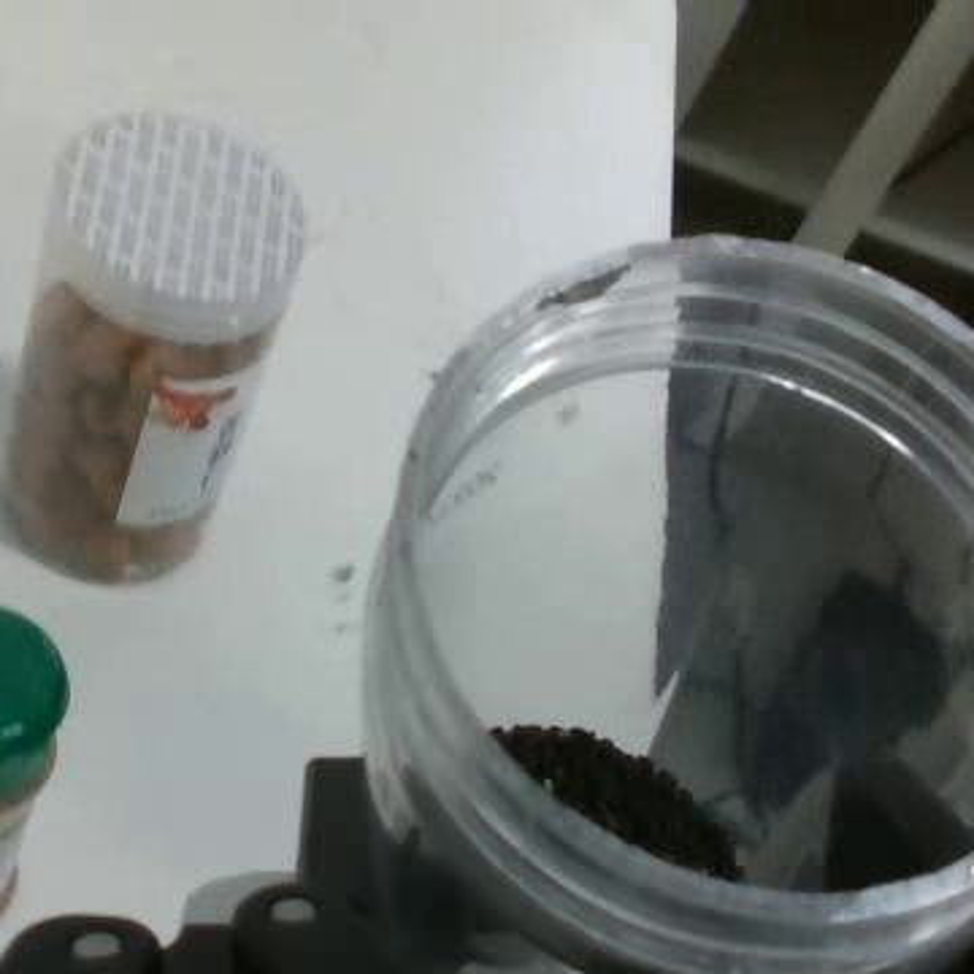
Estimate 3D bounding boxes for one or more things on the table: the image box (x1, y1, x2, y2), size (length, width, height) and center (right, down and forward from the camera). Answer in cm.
plastic jar of nuts: [8, 114, 306, 582]; [5.9, 5.7, 12.1]; [-9.4, -3.0, 43.9] cm

